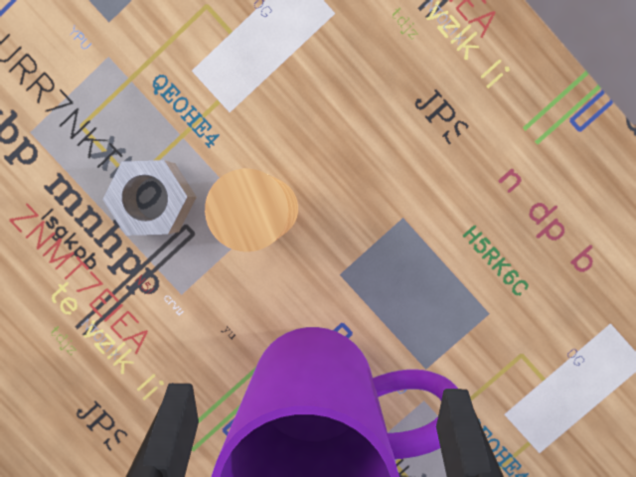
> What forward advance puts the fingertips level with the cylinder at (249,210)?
9.2 cm
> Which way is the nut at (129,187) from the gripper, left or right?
Left
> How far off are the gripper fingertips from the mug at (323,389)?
6.2 cm
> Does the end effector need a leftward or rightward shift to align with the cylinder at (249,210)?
Left
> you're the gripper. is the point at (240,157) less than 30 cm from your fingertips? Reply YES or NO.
YES
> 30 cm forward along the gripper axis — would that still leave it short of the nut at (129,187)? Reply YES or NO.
NO
